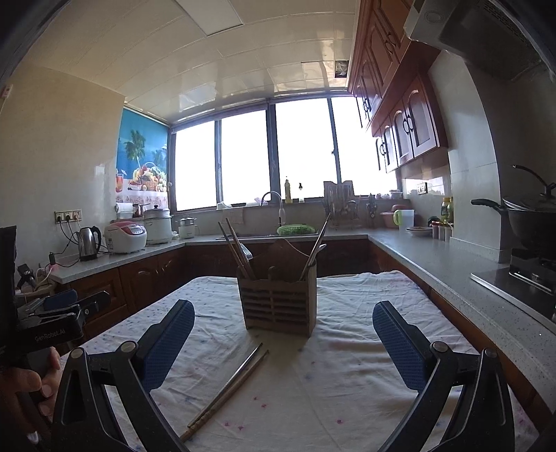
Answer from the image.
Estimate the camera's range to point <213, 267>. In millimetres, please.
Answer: 1625 millimetres
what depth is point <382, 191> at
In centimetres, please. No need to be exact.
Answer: 198 centimetres
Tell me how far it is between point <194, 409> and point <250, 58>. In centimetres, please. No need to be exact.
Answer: 201 centimetres
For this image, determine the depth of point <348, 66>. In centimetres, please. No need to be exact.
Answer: 147 centimetres
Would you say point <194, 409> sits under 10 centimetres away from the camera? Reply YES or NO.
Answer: NO
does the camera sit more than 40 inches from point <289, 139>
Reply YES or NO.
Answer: YES
